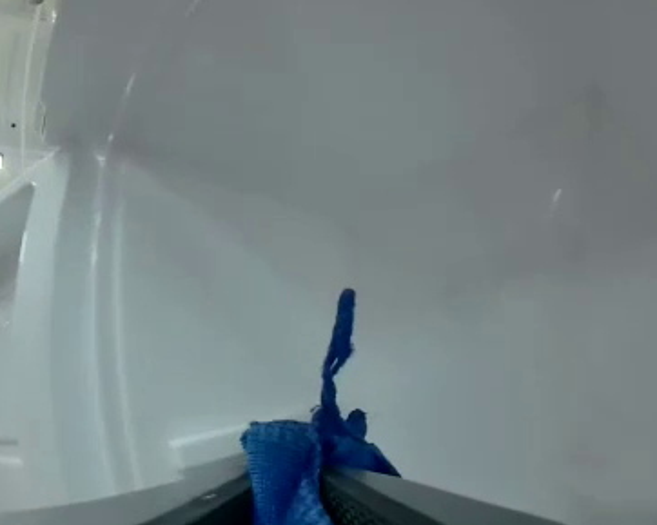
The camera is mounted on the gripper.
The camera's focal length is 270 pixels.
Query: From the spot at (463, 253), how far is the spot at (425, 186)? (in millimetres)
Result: 47
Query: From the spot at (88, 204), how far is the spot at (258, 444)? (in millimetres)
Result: 139
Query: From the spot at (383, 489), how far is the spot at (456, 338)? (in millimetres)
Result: 110
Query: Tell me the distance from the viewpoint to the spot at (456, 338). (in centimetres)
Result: 15.4
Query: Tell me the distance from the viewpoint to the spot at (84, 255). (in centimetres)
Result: 10.1
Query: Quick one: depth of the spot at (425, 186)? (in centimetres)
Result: 17.1
